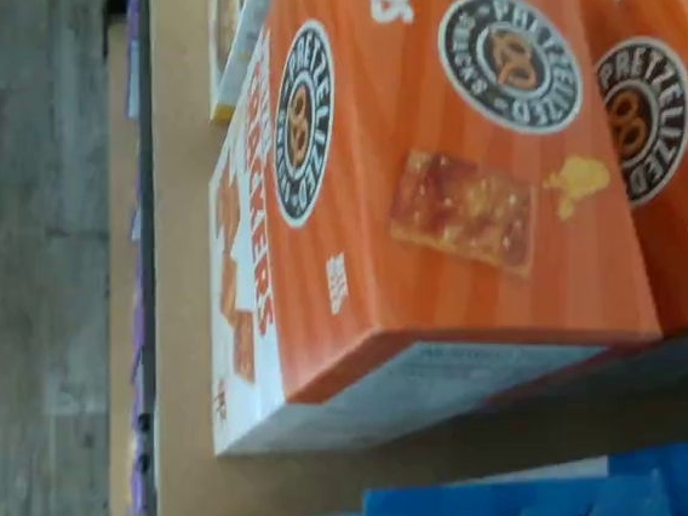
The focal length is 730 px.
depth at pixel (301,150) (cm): 20.2
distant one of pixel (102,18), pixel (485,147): pixel (102,18)
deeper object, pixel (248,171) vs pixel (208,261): pixel (208,261)
